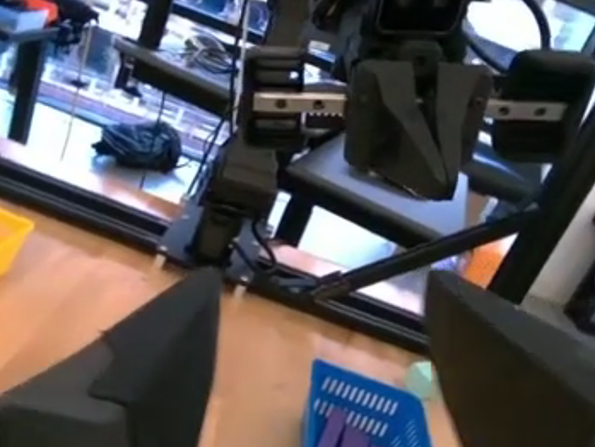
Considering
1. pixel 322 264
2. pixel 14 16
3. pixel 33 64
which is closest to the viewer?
pixel 322 264

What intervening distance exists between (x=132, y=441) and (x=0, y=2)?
2195mm

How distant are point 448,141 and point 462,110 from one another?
0.073 ft

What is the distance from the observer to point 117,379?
0.209 feet

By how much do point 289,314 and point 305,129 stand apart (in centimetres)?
43.7

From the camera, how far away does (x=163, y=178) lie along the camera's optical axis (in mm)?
3098

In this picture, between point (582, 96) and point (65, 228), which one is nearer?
point (582, 96)

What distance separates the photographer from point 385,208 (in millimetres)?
1056

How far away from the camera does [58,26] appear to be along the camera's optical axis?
2138 mm

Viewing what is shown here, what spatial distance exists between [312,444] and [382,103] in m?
0.323

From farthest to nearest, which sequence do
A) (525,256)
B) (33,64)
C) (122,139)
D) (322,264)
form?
1. (122,139)
2. (33,64)
3. (322,264)
4. (525,256)

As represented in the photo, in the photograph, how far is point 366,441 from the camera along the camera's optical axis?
544mm

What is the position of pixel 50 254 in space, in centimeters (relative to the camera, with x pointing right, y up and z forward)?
(-28.9, -3.6, 63.5)

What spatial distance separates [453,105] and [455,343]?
0.221m

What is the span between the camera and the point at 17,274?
0.580 metres

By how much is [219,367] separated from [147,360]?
53.1 cm

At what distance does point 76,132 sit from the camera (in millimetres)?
3166

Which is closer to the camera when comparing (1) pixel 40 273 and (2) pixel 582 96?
(2) pixel 582 96

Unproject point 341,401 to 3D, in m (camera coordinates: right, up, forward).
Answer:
(0.042, -0.176, 0.557)

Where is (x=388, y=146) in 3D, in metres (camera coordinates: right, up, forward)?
(0.047, 0.040, 0.288)

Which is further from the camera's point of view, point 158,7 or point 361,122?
point 158,7

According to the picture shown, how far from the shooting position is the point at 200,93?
1.094 metres

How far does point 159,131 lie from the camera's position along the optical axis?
126.32 inches
